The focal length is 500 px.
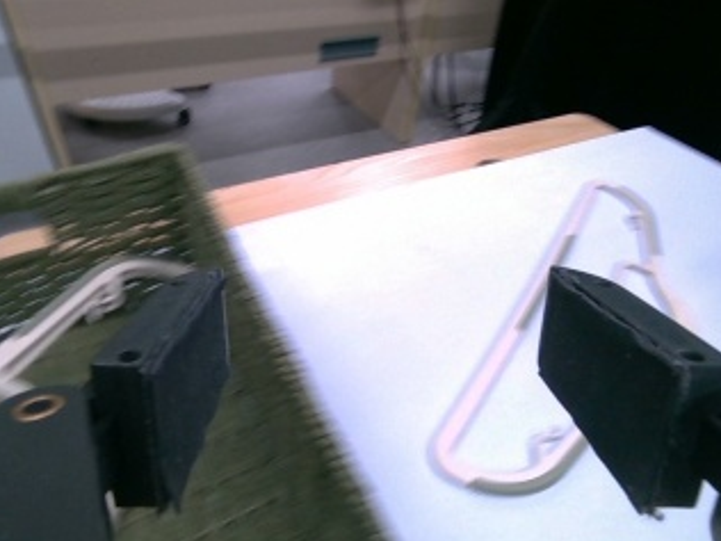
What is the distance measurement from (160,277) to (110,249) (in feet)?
0.130

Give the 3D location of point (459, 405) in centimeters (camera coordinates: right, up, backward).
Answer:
(6.5, -8.8, -32.8)

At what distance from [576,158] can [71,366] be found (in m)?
0.572

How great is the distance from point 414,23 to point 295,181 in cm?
128.5

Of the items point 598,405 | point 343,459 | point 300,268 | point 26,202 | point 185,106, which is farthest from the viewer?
point 185,106

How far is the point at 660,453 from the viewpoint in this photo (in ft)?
0.241

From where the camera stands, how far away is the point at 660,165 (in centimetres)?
61.4

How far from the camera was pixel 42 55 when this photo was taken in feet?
3.809

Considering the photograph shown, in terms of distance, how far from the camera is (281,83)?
2213mm

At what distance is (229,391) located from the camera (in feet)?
1.032

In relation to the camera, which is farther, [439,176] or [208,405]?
[439,176]

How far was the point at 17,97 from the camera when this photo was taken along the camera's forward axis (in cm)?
114.0

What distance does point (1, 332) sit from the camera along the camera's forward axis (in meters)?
0.318

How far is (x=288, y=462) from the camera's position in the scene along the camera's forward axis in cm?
25.1

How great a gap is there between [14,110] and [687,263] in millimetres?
1388

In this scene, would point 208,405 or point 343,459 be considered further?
point 343,459

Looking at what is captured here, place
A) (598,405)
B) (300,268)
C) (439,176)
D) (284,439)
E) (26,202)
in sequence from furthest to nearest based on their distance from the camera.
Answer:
(439,176) → (300,268) → (26,202) → (284,439) → (598,405)

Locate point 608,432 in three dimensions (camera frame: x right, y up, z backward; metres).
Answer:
(0.041, -0.027, -0.085)

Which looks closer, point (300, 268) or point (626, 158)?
point (300, 268)

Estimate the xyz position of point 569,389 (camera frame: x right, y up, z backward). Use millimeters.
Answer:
(39, -22, -94)

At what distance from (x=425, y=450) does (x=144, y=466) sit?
0.847ft

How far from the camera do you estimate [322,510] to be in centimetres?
20.4
